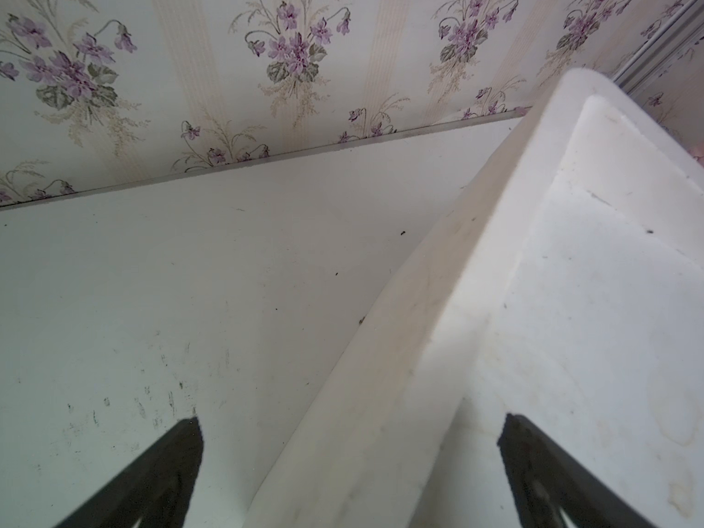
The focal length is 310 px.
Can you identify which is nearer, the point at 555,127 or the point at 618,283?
the point at 555,127

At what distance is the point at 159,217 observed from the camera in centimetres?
36.4

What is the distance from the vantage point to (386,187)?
1.422 feet

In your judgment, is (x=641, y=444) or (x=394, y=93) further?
(x=394, y=93)

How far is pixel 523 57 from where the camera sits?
47.3cm

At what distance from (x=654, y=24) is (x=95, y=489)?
96.7cm

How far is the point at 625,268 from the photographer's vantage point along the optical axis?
148 mm

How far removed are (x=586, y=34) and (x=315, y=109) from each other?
45.3 cm

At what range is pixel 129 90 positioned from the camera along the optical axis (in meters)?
0.306

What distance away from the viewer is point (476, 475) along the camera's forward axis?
0.355 feet

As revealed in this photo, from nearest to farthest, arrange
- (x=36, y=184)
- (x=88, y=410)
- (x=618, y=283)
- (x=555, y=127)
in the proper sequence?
(x=555, y=127)
(x=618, y=283)
(x=88, y=410)
(x=36, y=184)

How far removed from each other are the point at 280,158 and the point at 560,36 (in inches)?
18.14

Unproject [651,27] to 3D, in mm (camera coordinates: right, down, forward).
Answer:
(520, -384, 524)

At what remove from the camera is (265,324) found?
34.2 centimetres

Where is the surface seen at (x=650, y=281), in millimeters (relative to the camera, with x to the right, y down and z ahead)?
(146, 8, 150)

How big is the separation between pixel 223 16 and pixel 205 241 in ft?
0.696

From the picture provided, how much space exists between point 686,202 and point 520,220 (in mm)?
112

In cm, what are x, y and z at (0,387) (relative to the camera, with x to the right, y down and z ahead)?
(-31.8, 10.5, 28.5)

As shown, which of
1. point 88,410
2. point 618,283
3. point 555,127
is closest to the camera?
point 555,127

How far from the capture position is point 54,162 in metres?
0.338

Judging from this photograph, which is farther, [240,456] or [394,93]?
[394,93]

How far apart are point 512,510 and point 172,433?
4.50 inches

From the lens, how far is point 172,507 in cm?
8.3
